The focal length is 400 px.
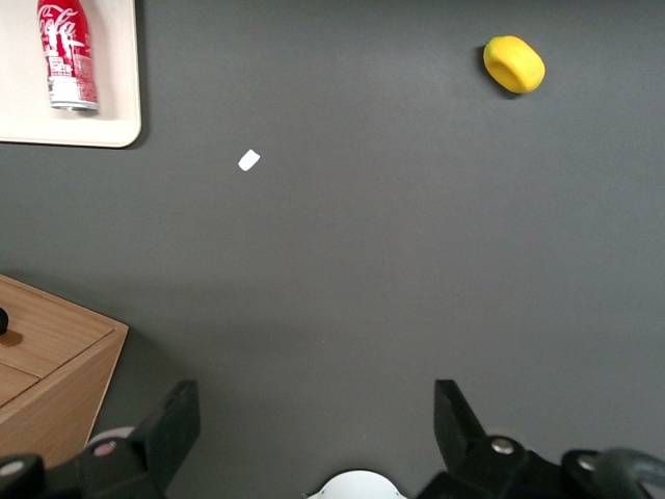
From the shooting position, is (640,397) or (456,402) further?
(640,397)

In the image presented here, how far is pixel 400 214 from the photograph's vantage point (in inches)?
22.77

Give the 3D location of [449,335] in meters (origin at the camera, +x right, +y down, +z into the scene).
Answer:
(0.173, 0.132, 0.619)

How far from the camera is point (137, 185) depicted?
1.860 feet

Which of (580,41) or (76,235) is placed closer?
(580,41)

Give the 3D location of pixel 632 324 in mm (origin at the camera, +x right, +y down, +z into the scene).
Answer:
(460, 117, 619)

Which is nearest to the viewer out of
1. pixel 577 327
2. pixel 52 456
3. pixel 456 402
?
pixel 456 402

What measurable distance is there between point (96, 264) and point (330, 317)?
1.177ft

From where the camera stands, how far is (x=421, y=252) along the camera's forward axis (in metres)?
0.59

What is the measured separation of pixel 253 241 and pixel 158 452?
485 millimetres

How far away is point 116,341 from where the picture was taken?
1.916 feet

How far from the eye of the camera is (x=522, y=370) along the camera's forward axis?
63.3cm

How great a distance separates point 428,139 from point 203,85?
0.32 metres

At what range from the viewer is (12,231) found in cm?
57.9

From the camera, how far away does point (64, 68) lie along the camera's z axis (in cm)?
49.2

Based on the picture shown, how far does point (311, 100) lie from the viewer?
0.54 m

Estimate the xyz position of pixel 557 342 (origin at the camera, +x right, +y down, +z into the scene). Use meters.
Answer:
(0.345, 0.145, 0.623)

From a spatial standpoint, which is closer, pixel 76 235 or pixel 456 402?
pixel 456 402

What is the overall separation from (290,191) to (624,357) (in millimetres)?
585

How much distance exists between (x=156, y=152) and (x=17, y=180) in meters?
0.21

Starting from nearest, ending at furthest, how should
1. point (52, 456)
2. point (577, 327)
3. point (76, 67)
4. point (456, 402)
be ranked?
point (456, 402) < point (76, 67) < point (52, 456) < point (577, 327)

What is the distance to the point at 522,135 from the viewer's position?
21.90 inches

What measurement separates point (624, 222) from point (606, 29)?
0.27m
